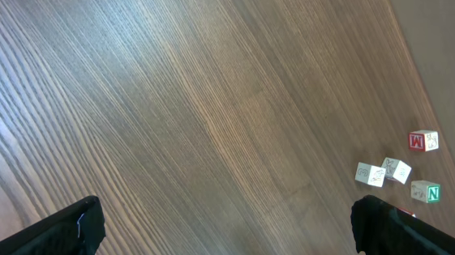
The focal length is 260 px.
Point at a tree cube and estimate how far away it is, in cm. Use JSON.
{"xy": [370, 176], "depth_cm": 40.9}
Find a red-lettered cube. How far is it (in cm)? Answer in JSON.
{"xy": [423, 139], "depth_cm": 44.2}
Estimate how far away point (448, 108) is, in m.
0.463
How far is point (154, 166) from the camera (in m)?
0.341
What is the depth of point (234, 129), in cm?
37.2
